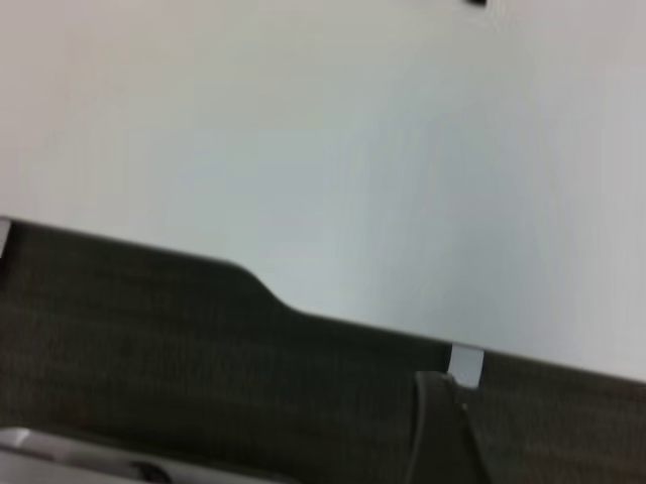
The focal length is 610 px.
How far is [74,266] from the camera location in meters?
1.224

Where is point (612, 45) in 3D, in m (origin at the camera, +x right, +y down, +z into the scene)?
(0.217, -0.149, 0.457)

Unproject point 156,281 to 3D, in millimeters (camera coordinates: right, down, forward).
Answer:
(-317, 68, 1214)

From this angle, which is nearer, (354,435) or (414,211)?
(414,211)

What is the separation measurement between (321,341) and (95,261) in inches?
18.69

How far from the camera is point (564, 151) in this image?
445 mm

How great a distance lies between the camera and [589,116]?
1.473ft

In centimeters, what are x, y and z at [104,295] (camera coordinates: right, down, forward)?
(-41.9, 9.6, 121.6)

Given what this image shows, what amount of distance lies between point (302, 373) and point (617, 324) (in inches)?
31.98

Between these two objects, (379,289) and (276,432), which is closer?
(379,289)

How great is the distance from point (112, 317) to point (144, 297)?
0.238 feet

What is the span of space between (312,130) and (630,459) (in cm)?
103.0

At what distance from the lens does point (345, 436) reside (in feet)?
3.805

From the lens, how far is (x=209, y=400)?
1.178 meters

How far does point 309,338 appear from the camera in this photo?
1185 millimetres

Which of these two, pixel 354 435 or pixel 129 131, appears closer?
pixel 129 131

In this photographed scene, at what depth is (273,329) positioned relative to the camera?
119.2cm

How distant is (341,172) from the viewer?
447mm

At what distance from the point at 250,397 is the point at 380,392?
246mm

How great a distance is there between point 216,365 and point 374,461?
1.146ft

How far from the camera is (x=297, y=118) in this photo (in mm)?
455
